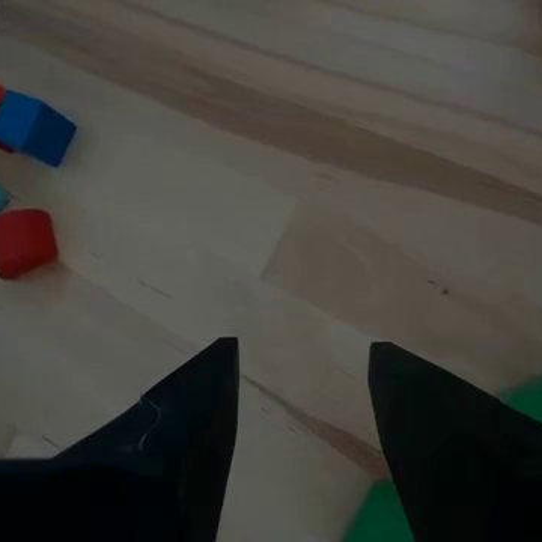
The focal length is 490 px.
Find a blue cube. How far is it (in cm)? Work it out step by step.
Location: (29, 128)
Opposite edges: (22, 150), (44, 102)
Span in pixels = √((44 - 22)² + (150 - 102)²) = 53 px
Real span ≈ 3.0 cm
Distance = focal length × real span / span in pixels = 490 × 3.0 / 53 = 27.7 cm
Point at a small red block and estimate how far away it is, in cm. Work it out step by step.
Location: (23, 243)
Opposite edges: (16, 211), (28, 270)
Span in pixels = √((28 - 16)² + (270 - 211)²) = 60 px
Real span ≈ 3.5 cm
Distance = focal length × real span / span in pixels = 490 × 3.5 / 60 = 28.6 cm
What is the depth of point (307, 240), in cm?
25.0
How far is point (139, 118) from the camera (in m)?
0.293
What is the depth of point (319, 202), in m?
0.252
